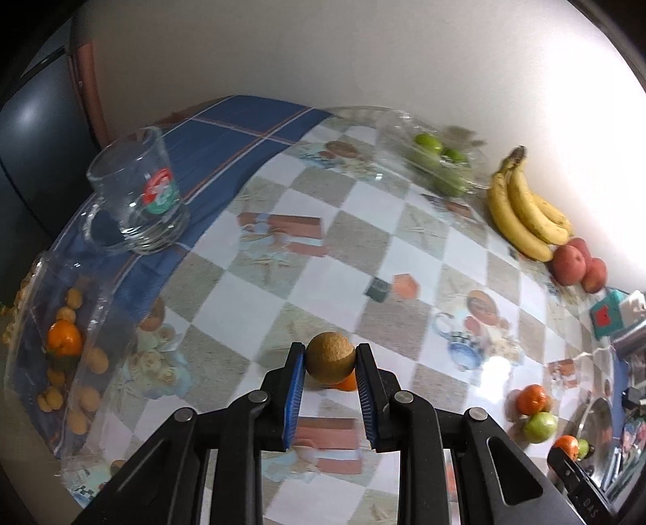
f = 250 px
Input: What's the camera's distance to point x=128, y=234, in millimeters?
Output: 196 mm
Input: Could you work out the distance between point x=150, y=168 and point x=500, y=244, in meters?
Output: 0.441 m
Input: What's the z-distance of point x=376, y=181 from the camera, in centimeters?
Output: 31.2 cm
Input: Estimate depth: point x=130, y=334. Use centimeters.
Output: 18.1 cm
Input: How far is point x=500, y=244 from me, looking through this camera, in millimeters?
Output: 303 mm
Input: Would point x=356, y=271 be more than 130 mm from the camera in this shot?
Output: Yes
